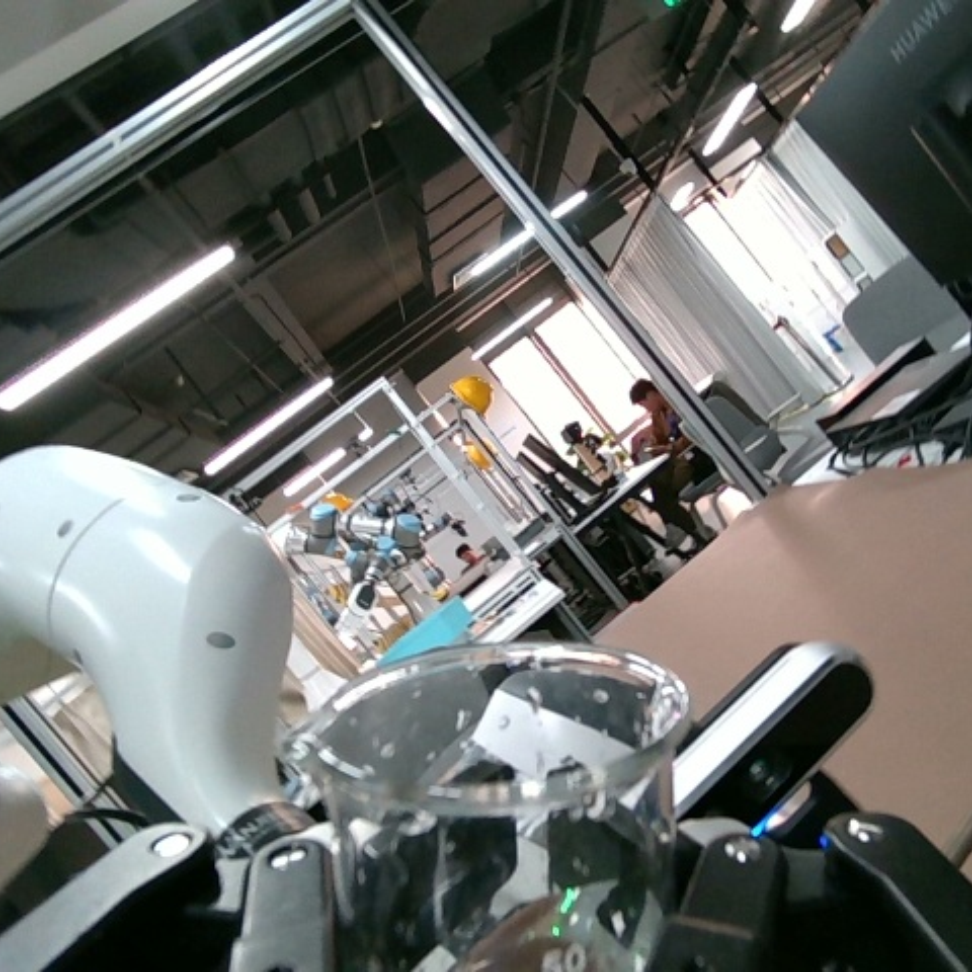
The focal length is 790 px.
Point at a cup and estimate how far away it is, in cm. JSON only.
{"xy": [458, 871], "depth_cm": 9.5}
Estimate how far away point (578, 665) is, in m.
0.139
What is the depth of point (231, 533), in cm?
42.3
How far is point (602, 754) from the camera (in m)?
0.124
